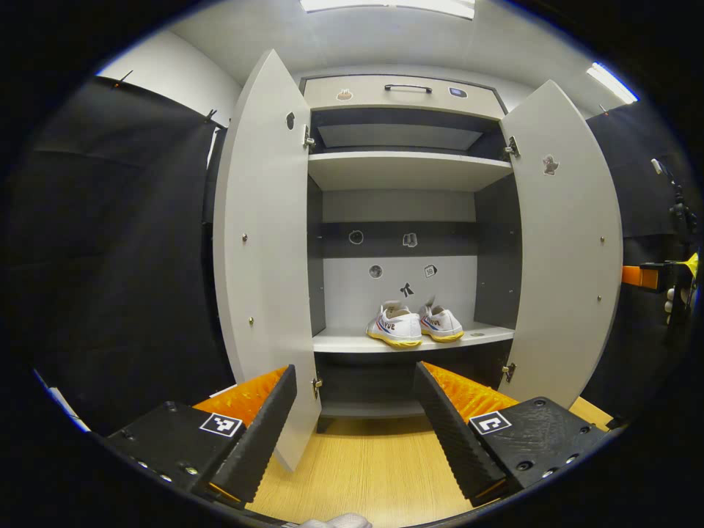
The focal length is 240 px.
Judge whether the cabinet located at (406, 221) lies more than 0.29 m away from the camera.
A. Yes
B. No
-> A
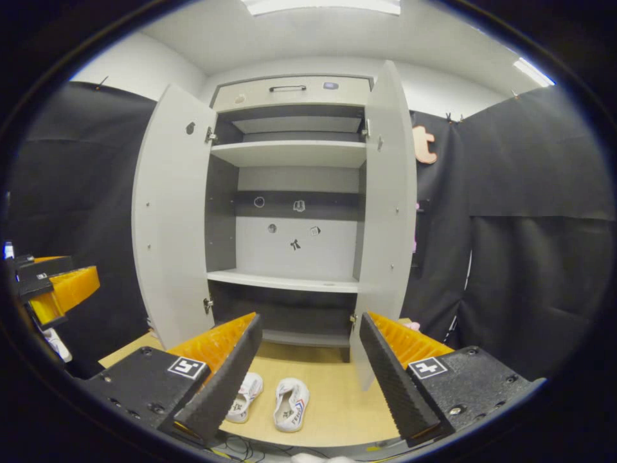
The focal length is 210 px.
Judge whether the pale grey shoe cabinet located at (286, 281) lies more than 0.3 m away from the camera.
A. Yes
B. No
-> A
